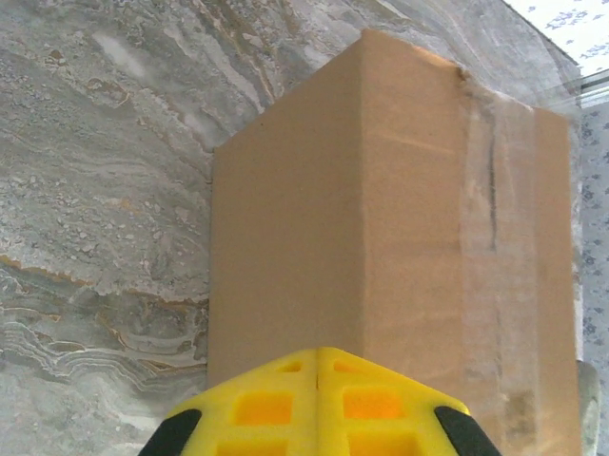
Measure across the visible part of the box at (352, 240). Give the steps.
Physical span ≈ 20.1 cm
Edge pixels: (211, 237), (572, 245)
Apparent span = √((572 − 211)² + (245 − 237)²) = 361 px
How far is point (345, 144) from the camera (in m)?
0.131
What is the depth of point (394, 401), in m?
0.068
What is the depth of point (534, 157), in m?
0.166
